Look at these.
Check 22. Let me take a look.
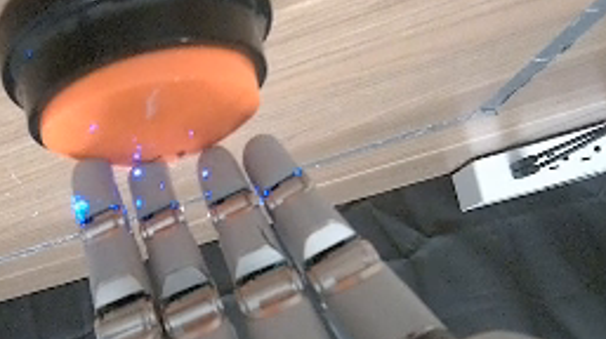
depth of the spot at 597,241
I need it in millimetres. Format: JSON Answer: {"answer_mm": 731}
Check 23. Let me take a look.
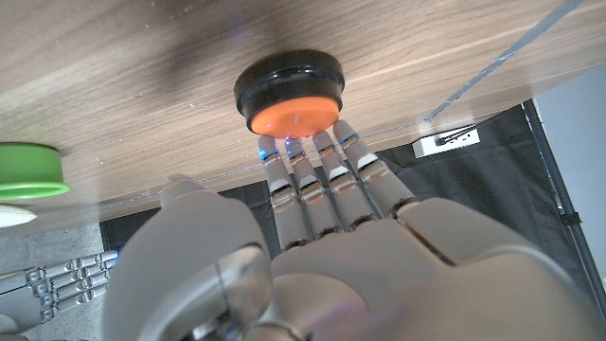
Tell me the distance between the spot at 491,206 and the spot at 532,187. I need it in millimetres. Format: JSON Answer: {"answer_mm": 103}
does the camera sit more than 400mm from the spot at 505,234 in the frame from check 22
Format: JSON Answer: {"answer": true}
